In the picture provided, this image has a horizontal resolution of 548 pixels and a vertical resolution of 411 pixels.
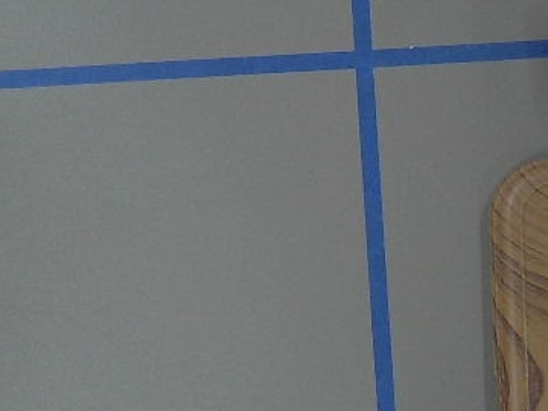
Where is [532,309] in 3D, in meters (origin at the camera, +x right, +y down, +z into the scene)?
(0.138, 0.056, 0.366)

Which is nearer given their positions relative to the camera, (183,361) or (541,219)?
(541,219)

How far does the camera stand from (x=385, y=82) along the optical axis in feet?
1.281

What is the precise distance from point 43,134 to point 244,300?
0.472ft

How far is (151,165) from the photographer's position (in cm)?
40.0

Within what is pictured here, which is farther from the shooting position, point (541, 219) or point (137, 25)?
point (137, 25)

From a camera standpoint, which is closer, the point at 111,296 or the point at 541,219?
the point at 541,219

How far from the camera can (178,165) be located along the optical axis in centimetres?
39.9

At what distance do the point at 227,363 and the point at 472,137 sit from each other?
185 millimetres

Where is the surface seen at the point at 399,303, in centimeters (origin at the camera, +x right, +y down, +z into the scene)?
(7.0, 5.5, 38.8)

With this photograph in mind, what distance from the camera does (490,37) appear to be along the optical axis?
1.266ft

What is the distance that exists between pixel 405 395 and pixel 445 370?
0.026 m

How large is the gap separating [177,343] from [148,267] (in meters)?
0.045

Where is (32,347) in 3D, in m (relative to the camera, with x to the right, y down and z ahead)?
(-0.132, 0.078, 0.404)

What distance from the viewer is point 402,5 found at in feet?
1.280

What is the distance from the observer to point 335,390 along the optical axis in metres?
0.390

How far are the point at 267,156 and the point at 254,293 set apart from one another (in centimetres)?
7.6

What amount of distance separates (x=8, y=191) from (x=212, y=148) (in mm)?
115

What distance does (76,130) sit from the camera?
404 mm

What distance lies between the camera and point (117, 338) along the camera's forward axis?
0.400 meters

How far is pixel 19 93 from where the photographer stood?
407 mm
